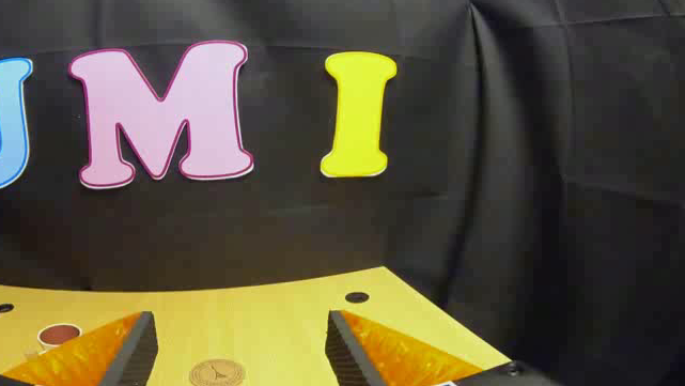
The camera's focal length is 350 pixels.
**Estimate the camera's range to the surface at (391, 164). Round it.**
Approximately 31 in.

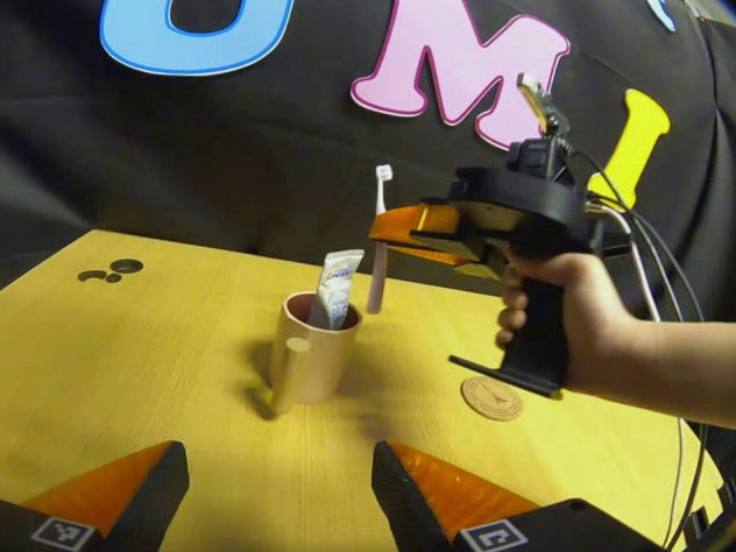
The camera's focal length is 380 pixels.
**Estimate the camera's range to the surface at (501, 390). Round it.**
Approximately 18 in.

